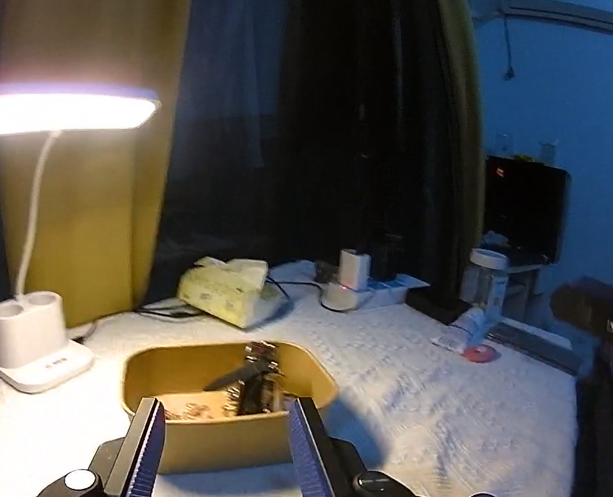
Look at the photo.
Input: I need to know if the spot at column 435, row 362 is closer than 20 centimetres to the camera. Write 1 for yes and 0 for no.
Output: 0
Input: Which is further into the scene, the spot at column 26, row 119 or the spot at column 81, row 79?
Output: the spot at column 81, row 79
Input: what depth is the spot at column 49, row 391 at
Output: 29.7 centimetres
